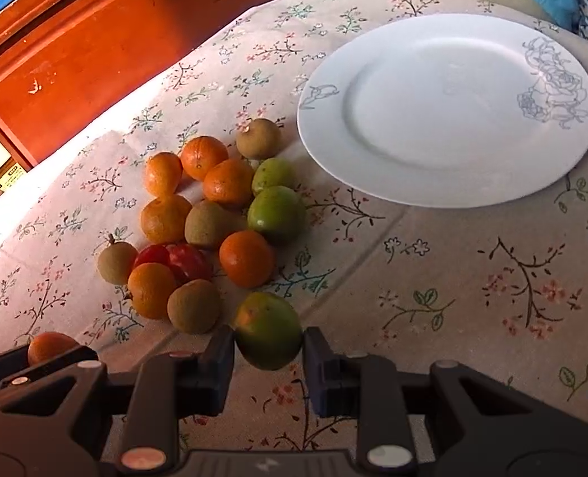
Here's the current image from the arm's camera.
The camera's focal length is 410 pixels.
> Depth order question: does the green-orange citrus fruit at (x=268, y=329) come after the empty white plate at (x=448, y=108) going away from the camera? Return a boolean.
False
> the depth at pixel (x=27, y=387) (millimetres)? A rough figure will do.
72 mm.
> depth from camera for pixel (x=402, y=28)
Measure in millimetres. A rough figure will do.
306 mm.
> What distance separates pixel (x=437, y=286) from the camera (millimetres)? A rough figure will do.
190 mm.
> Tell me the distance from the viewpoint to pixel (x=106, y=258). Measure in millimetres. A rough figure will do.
242 mm.
